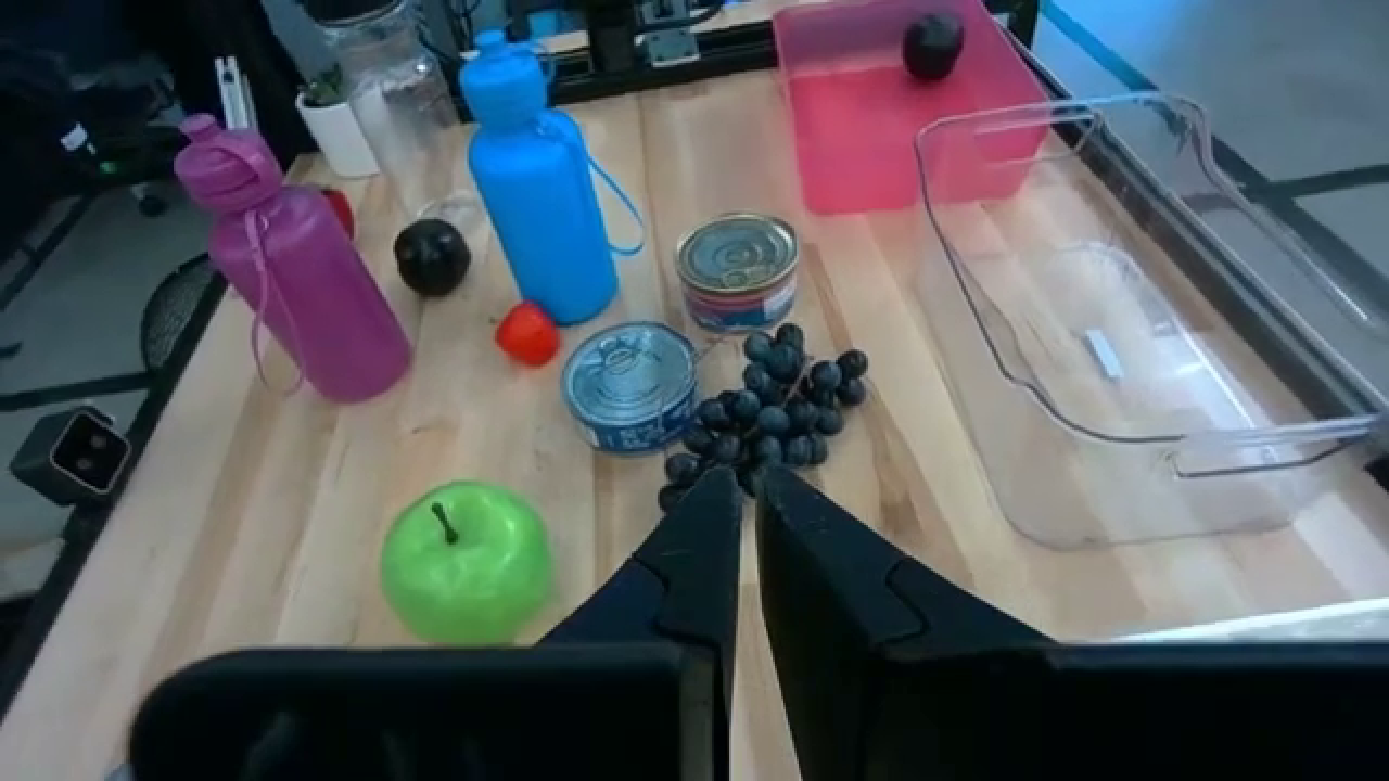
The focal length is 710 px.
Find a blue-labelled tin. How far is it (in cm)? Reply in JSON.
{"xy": [630, 380], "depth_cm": 43.0}
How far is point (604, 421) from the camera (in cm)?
41.1
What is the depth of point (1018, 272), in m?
0.491
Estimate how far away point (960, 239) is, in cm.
52.2
